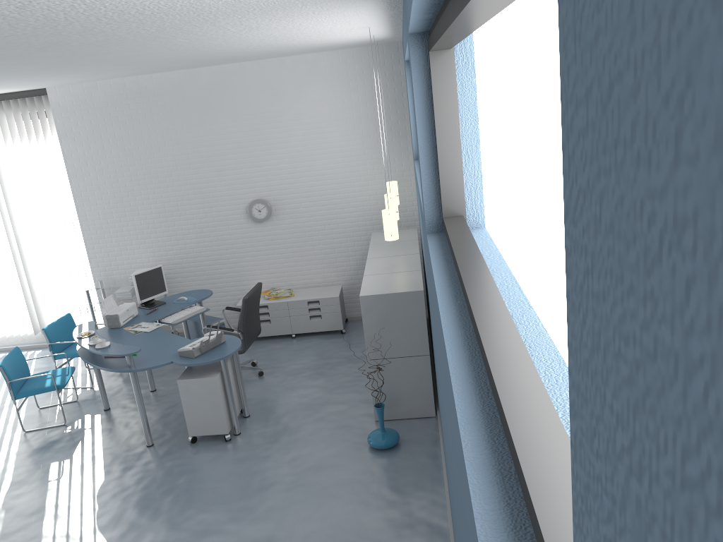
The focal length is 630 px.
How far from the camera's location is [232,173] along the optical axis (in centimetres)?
744

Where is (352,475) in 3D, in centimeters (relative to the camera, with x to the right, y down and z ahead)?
(-7, 153, 468)

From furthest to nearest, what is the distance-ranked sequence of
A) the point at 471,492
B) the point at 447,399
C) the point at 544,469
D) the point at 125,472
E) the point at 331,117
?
the point at 331,117 → the point at 125,472 → the point at 447,399 → the point at 471,492 → the point at 544,469

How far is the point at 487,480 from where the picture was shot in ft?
3.90

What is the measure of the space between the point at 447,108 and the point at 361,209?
4.55 m

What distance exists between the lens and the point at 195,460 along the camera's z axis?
5.14 m

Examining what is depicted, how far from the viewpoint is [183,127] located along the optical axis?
24.0 ft

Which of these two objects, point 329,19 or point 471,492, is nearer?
point 471,492

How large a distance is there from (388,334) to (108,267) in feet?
14.4

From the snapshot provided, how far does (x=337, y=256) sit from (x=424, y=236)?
3.77 meters

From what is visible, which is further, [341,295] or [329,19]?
[341,295]

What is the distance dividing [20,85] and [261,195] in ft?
8.97

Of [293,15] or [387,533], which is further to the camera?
[387,533]

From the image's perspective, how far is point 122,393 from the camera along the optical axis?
21.5ft

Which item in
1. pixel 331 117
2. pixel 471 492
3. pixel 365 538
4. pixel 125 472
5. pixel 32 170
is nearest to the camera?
pixel 471 492

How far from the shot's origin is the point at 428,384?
17.3 ft

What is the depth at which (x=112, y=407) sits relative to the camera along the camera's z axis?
6.27m

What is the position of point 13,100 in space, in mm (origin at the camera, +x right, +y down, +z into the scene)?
(-4140, -2030, 7455)

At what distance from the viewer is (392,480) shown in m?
4.55

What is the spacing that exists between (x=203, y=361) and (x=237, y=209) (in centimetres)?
284

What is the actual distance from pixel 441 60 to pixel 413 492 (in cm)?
294

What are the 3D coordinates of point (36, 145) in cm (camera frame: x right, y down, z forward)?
(-397, -154, 765)

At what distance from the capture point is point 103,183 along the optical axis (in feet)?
24.8
